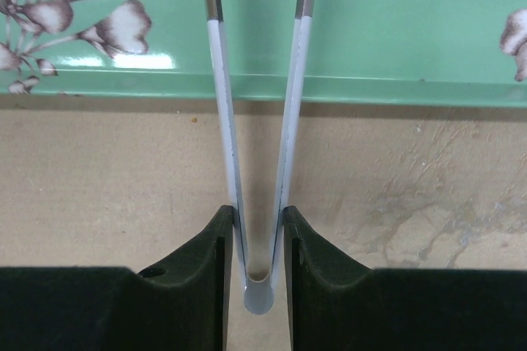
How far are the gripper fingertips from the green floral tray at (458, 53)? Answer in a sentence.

From the end effector fingertips to the green floral tray at (458, 53) it is 127 mm.

